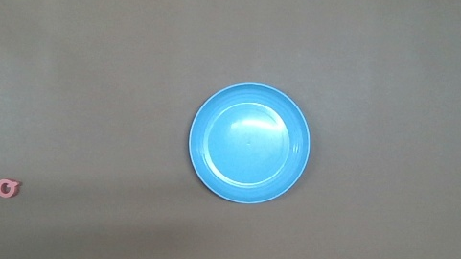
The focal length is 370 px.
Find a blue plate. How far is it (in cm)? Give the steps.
Location: (249, 138)
Opposite edges: (189, 143), (309, 143)
Apparent size = 309 - 189 = 120 px
True size ≈ 19.6 cm
Distance = focal length · true size / apparent size = 370 · 19.6 / 120 = 60.4 cm
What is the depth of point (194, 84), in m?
0.627
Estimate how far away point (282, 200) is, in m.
0.635
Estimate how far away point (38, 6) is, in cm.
62.4
